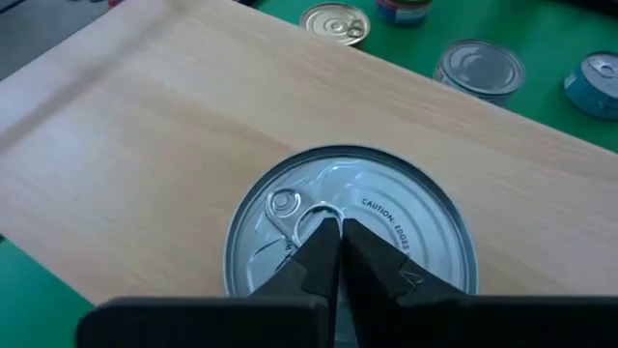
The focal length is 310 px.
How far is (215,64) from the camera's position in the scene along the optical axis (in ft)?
0.642

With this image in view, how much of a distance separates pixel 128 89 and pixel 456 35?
1.410 feet

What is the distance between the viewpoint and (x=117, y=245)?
5.47 inches

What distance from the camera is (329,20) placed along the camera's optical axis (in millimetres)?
383

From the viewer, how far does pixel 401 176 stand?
0.130 metres

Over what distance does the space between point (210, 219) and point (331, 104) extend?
9.4 centimetres

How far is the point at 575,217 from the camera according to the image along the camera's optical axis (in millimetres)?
160

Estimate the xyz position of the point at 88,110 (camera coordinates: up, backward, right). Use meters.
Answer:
(0.037, -0.175, -0.126)

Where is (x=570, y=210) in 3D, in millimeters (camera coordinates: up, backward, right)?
(-17, -162, 135)

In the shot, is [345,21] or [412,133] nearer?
[412,133]

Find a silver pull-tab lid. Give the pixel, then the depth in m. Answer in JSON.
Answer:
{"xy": [362, 186], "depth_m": 0.127}

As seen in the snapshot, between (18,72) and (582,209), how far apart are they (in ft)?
1.079

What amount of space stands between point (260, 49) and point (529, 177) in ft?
0.581

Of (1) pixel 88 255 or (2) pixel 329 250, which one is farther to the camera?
(1) pixel 88 255

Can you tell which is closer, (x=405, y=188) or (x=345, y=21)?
(x=405, y=188)

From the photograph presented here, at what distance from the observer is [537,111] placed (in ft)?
1.226

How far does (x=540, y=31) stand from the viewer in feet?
1.471

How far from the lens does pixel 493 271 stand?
0.147 meters
